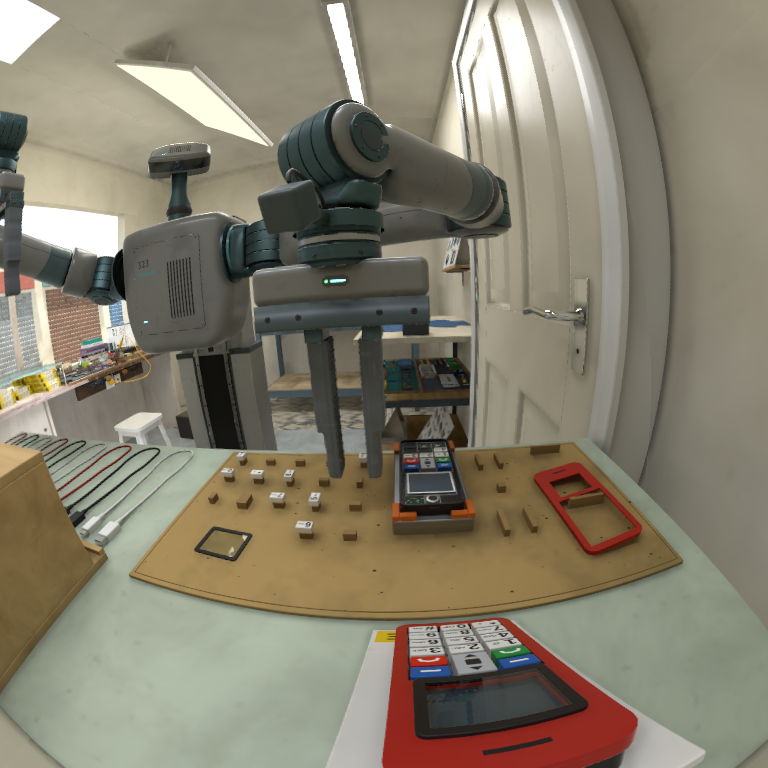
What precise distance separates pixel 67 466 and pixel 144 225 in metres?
3.318

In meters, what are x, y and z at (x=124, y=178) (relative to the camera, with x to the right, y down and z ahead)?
(-2.395, -1.897, 2.078)

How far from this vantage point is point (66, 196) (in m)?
1.479

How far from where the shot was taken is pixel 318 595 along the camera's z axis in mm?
204

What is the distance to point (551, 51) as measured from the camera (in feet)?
1.078

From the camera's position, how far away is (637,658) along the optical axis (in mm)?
117

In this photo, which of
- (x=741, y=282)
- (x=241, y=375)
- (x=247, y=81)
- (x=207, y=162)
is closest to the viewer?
(x=741, y=282)

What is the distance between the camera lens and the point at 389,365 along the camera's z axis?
206.7cm

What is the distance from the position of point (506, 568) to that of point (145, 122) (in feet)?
9.644

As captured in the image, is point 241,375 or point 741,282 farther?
point 241,375

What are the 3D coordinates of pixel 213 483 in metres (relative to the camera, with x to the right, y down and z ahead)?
(-0.196, 0.114, 0.346)

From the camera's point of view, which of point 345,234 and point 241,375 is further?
point 241,375

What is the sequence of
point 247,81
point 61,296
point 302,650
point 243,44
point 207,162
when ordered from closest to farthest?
point 302,650 < point 207,162 < point 243,44 < point 247,81 < point 61,296

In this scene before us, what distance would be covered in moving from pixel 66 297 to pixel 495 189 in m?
10.735

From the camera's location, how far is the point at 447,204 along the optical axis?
12.60 inches

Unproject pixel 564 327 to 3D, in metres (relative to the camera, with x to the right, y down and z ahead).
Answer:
(0.312, -0.098, 0.526)

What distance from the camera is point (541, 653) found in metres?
0.089

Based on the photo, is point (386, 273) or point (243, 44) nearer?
point (386, 273)

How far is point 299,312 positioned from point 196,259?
0.538m

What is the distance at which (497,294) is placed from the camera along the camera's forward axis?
0.942 metres

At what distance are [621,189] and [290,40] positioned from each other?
1900mm

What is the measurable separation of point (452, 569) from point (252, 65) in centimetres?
234.3

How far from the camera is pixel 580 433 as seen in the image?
1.573 ft
